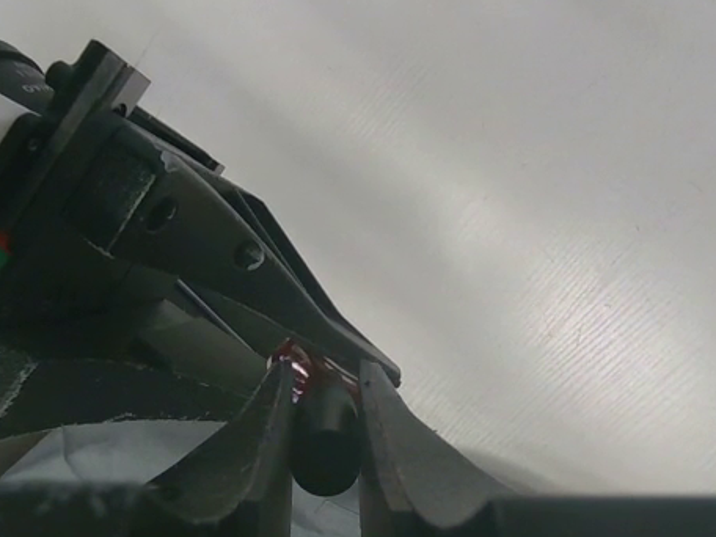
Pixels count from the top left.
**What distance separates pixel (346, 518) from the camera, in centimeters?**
43 cm

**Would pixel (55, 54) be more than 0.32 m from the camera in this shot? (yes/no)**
yes

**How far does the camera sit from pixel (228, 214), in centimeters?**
14 cm

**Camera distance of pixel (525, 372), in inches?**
17 in

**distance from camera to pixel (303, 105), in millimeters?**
471 mm

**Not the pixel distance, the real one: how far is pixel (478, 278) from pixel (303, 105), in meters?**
0.18 m

